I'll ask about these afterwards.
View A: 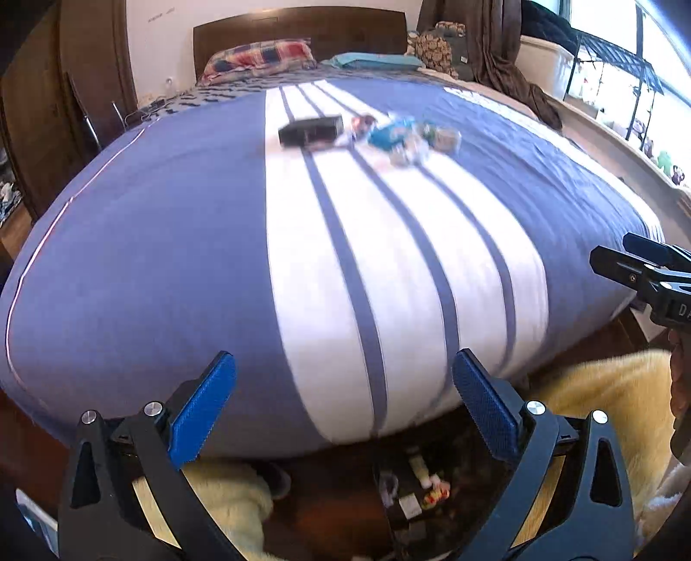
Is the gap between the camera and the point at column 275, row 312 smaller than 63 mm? No
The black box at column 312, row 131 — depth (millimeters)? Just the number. 275
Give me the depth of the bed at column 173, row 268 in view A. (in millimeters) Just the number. 163
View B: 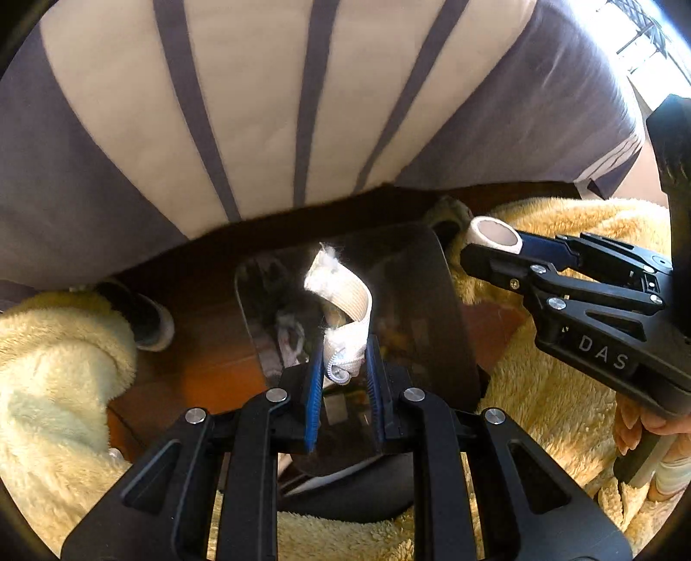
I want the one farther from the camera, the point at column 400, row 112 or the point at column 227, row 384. point at column 227, row 384
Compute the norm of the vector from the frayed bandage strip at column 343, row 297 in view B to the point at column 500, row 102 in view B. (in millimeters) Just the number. 162
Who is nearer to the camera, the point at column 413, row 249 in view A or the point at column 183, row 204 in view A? point at column 413, row 249 in view A
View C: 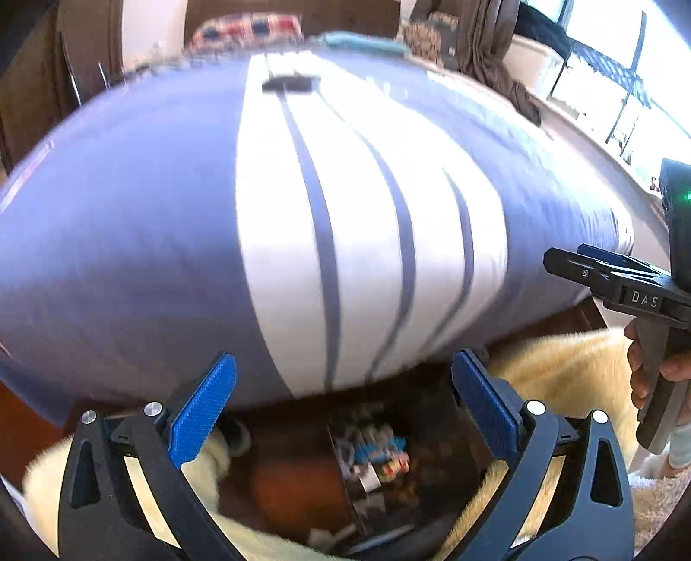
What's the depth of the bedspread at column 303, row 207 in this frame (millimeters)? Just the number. 147
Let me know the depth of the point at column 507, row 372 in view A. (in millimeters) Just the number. 191
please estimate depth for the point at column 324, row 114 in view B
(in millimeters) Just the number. 115
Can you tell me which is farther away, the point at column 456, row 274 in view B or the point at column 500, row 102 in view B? point at column 456, row 274 in view B
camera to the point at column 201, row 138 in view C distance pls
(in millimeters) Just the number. 179
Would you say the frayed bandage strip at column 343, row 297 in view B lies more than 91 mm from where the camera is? Yes
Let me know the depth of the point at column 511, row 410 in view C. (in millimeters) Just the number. 61
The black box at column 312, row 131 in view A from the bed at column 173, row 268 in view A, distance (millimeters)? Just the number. 217
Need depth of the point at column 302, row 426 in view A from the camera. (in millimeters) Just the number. 164
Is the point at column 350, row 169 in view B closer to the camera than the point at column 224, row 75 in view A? Yes
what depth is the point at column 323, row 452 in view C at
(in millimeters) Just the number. 448
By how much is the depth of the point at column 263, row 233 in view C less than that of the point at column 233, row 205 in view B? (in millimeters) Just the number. 32
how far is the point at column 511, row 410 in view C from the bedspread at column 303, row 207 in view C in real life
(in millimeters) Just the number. 139
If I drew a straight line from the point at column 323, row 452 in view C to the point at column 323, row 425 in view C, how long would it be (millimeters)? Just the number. 60
